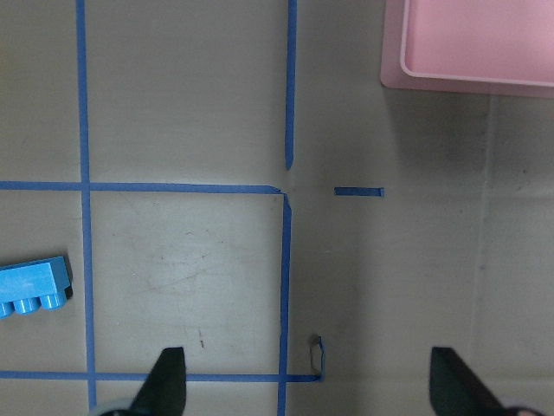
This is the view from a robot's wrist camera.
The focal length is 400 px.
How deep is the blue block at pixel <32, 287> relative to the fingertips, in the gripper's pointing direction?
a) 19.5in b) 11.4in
b

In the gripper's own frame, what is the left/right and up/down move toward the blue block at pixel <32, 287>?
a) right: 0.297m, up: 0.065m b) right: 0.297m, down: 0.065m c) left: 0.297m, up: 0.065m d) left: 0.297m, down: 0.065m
d

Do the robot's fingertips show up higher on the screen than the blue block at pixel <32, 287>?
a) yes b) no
b

